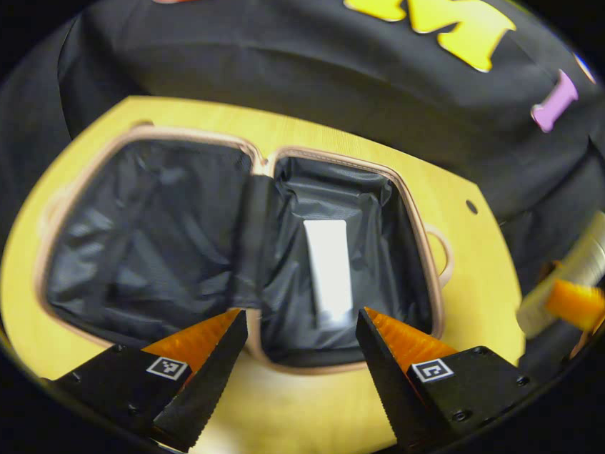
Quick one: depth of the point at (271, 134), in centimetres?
about 42.0 cm
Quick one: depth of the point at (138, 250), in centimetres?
about 18.1 cm
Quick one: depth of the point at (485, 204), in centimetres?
about 57.3 cm
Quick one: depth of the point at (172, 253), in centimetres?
about 19.6 cm
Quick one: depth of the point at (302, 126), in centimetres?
about 46.2 cm
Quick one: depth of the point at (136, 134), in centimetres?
about 22.7 cm
